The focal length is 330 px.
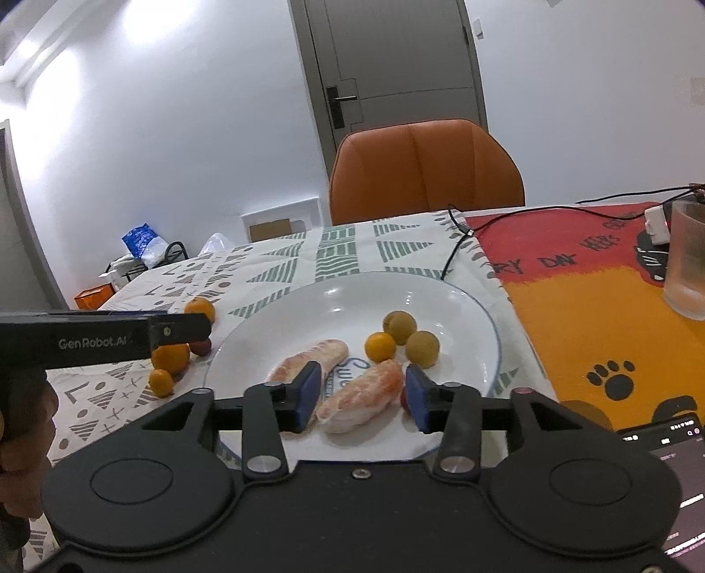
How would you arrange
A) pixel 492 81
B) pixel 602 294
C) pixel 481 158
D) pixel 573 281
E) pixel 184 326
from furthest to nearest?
pixel 492 81, pixel 481 158, pixel 573 281, pixel 602 294, pixel 184 326

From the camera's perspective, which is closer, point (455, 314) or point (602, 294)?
point (455, 314)

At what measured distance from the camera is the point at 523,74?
946 millimetres

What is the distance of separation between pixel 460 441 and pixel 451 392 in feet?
0.09

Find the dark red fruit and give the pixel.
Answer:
[402, 399]

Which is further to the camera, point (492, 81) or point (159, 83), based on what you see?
point (159, 83)

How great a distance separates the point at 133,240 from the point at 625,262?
7.145 feet

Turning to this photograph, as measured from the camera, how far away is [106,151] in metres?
1.52

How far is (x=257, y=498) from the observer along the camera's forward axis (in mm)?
47

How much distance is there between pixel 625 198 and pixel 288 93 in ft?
5.09

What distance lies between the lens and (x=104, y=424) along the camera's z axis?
0.23 m

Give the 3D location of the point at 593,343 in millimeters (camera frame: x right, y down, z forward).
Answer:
(191, 44, 220)

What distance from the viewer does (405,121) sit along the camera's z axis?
1.52 m

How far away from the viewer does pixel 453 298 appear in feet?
0.82

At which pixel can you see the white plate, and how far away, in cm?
(458, 309), 24.1 cm

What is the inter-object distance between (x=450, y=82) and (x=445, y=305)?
162.4 cm

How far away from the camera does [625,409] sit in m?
0.16

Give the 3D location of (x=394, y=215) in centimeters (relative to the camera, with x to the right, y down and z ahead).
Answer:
(7.9, -18.1, 77.1)

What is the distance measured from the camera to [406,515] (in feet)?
0.14
